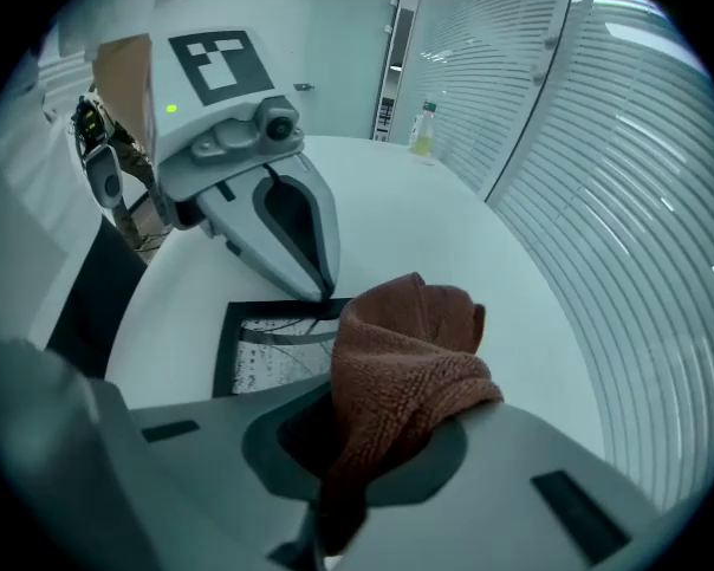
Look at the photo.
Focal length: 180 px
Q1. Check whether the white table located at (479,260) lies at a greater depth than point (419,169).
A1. No

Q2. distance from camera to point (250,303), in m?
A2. About 0.14 m.

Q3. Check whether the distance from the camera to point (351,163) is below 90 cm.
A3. Yes

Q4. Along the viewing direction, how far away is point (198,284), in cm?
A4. That's 15 cm.

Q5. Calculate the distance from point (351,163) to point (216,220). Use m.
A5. That's roughly 0.38 m.

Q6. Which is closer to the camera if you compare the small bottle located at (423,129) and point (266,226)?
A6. Point (266,226).

